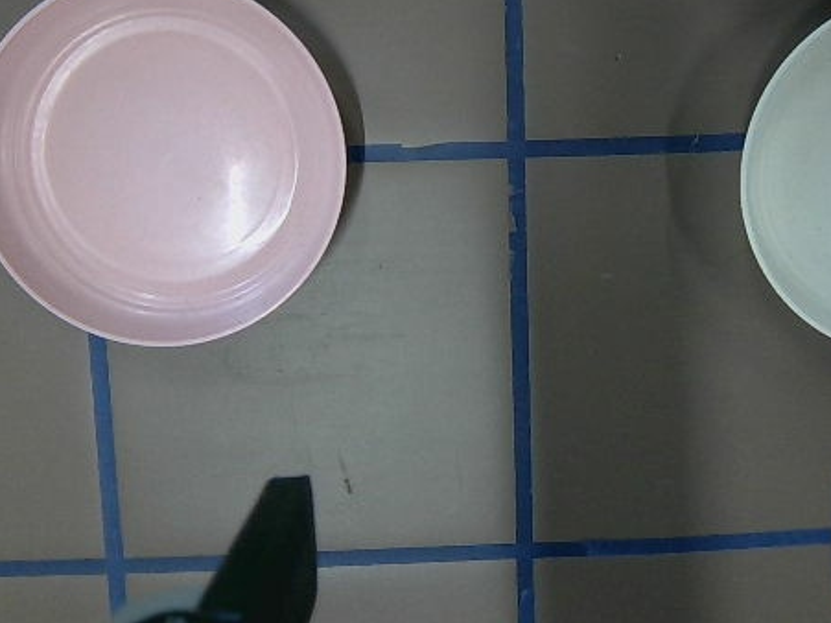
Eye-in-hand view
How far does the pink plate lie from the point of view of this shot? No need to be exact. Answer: Around 47 cm.
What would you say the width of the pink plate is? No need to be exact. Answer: About 20 cm across.
